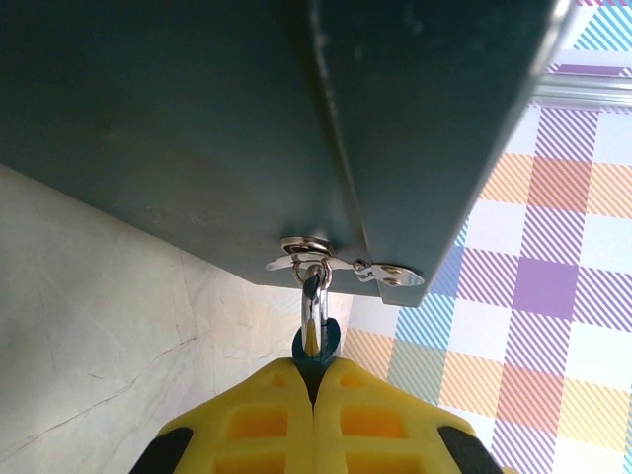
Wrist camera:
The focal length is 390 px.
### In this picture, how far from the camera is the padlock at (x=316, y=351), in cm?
Maybe 8.8 centimetres.

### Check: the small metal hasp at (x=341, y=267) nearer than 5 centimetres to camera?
Nope

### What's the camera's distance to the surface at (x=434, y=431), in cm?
Its depth is about 6.1 centimetres.

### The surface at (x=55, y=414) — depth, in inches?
Roughly 3.9 inches.

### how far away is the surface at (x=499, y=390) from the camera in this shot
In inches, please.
I'd estimate 24.2 inches.

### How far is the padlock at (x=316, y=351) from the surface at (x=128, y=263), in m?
Around 0.064 metres, point to point.

